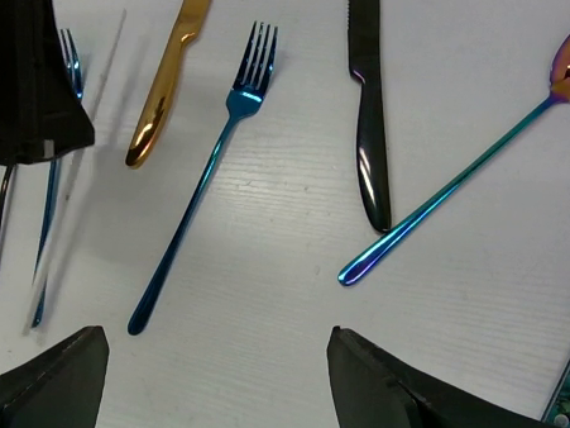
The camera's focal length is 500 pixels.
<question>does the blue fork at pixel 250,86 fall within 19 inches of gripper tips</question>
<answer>yes</answer>
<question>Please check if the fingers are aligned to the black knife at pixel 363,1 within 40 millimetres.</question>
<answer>no</answer>
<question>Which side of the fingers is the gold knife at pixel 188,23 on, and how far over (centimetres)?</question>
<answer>2.0 centimetres left</answer>
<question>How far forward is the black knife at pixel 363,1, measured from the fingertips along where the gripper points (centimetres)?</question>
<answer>24.6 centimetres</answer>
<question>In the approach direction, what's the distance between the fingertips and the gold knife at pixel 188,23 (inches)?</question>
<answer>10.7 inches</answer>
